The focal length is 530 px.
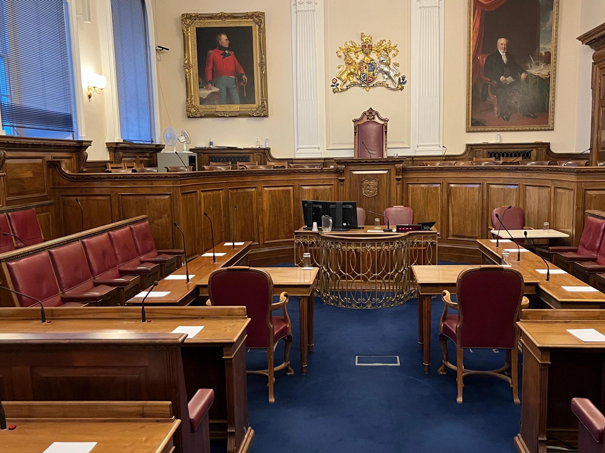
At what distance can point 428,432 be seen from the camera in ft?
10.5

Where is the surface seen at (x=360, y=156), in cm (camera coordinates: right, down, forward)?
(109, -131, 1000)

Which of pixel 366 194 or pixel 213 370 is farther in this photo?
pixel 366 194

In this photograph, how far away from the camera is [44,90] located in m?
7.36

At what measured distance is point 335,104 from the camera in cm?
1081

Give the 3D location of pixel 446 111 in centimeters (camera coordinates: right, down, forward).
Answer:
(288, -231, 1060)

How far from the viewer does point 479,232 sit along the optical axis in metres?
8.14

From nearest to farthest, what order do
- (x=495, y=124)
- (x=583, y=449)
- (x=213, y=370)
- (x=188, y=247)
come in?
1. (x=583, y=449)
2. (x=213, y=370)
3. (x=188, y=247)
4. (x=495, y=124)

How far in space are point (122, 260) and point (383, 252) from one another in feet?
9.04

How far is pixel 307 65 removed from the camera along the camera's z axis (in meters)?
10.7

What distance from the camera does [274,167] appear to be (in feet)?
30.9

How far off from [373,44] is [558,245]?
19.1ft

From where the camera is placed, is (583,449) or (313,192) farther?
(313,192)

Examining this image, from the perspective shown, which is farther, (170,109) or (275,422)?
(170,109)

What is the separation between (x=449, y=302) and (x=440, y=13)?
831 centimetres

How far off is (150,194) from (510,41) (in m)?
7.57

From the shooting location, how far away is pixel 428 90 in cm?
1053

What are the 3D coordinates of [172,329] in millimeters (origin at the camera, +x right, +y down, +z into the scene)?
(-698, 557, 2914)

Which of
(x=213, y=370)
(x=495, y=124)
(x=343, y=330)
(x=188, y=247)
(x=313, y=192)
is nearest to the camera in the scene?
(x=213, y=370)

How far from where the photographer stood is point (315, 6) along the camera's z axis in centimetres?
1056

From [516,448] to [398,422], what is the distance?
709 mm

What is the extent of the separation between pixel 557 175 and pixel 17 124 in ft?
22.2

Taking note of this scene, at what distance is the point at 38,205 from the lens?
6664 mm
